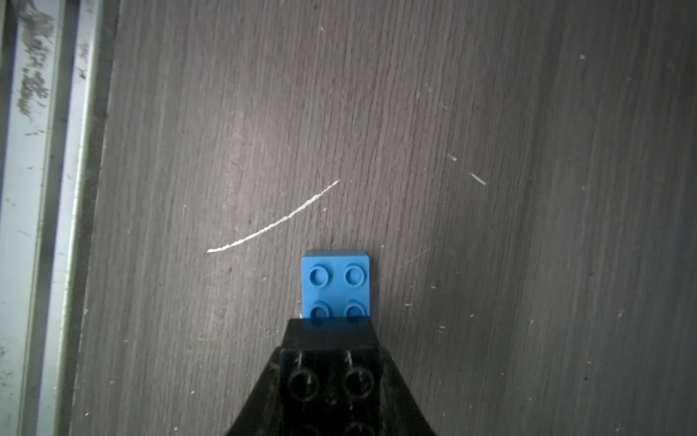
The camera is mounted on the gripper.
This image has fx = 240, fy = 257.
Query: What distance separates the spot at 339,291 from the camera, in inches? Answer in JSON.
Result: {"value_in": 4.4}
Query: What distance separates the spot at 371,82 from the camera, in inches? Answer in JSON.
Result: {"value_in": 5.1}
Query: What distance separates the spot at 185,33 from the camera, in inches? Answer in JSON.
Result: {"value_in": 5.1}
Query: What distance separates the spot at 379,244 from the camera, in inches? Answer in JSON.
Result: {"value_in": 5.2}
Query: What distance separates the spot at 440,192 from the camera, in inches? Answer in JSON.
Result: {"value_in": 5.2}
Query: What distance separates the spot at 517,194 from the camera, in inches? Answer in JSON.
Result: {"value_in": 5.2}
